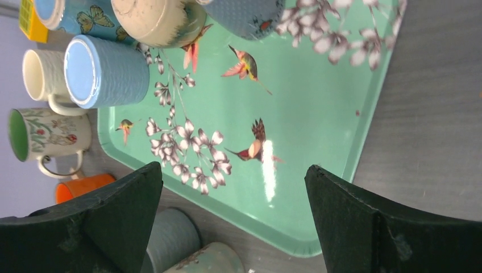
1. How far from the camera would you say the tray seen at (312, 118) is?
around 26.2 centimeters
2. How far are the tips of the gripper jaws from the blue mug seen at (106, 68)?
around 27.3 centimeters
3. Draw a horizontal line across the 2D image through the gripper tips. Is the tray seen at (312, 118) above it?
yes
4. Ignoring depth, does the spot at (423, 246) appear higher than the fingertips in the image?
no
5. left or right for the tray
right
